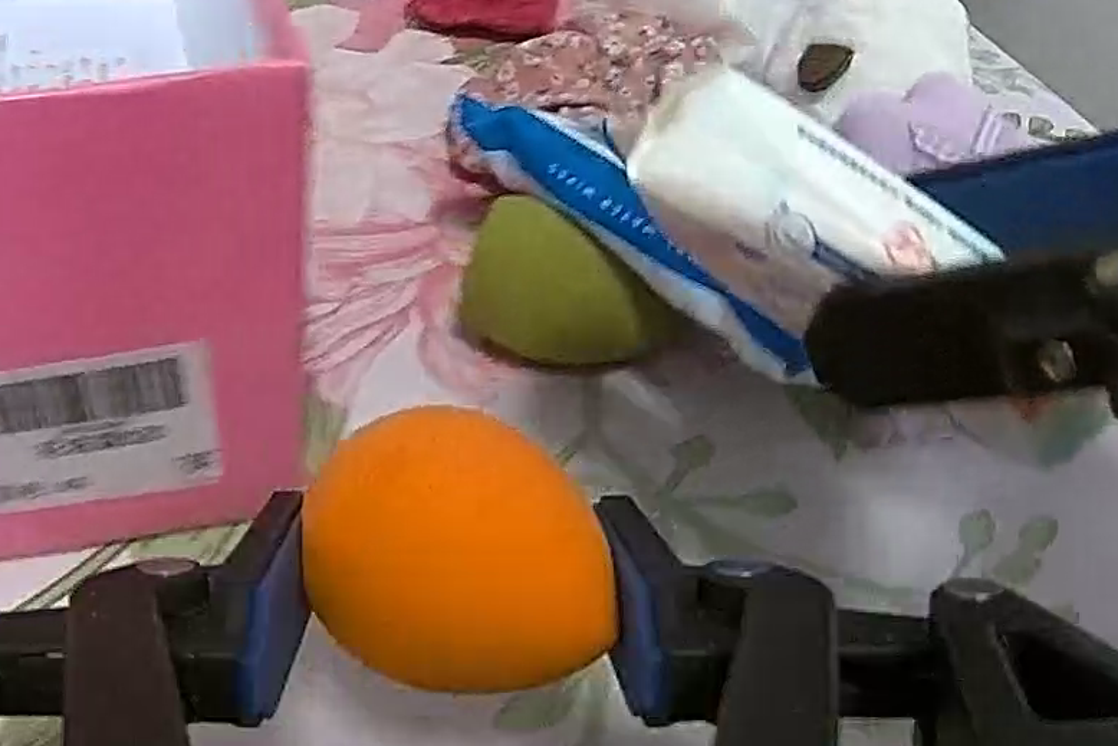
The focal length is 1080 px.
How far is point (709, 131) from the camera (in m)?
0.154
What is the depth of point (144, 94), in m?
0.156
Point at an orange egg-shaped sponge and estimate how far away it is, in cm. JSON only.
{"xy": [457, 559], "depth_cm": 12.1}
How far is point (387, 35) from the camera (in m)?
0.419
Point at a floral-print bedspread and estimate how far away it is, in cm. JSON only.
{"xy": [1056, 500], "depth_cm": 24.6}
